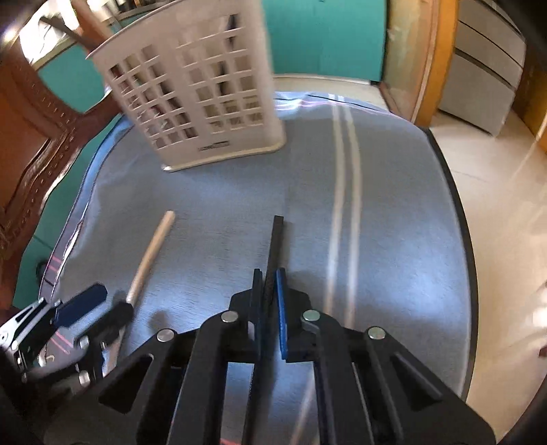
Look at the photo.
[request] Need the camera-distance difference: the spot at pixel <314, 187> minus the spot at pixel <389, 371>. [millimeters] Return JSON.
[reply] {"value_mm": 109}
[request] What's nearer the camera in this picture, the spot at pixel <275, 128> or the spot at pixel <390, 75>? Return JSON.
[reply] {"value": "spot at pixel <275, 128>"}
[request] From the viewpoint of this shot, is the spot at pixel <230, 102> under 300 mm away? Return JSON.
[reply] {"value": true}
[request] Taking depth into account, what's the distance between the spot at pixel <314, 187> and the spot at pixel <396, 373>, in millimeters? Return JSON.
[reply] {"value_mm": 133}
[request] i need the depth for the spot at pixel <285, 322>
[millimeters] Return JSON.
[reply] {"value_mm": 79}
[request] Next, the distance between the spot at pixel <275, 128> and the spot at pixel <285, 322>. [millimeters] Return JSON.
[reply] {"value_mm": 156}
[request] distance camera the spot at pixel <396, 373>
[millimeters] Return JSON.
[reply] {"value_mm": 45}
